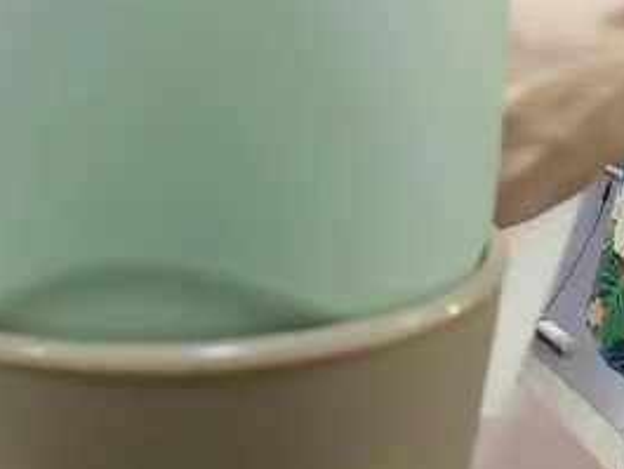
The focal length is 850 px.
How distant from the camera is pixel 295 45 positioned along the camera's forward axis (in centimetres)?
7.0

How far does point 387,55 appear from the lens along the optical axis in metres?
0.075

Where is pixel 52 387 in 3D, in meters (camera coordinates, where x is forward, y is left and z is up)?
(0.074, 0.024, -0.014)

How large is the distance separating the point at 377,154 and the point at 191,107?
0.018 metres

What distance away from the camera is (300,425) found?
7.9 cm

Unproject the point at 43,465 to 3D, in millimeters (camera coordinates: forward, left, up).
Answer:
(78, 26, -23)

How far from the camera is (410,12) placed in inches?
2.96

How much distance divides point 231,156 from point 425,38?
0.071ft

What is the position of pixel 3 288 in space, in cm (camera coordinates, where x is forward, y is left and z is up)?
(7.5, 2.9, -0.5)

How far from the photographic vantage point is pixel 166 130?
70mm

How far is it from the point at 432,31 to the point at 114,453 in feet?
0.163

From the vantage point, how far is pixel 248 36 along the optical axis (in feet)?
0.225

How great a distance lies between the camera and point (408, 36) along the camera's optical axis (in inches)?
2.99

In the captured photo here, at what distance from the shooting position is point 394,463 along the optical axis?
0.285 feet

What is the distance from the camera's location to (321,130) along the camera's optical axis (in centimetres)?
7.4

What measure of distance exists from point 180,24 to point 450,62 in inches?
1.10

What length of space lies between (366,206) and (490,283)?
2.2 cm
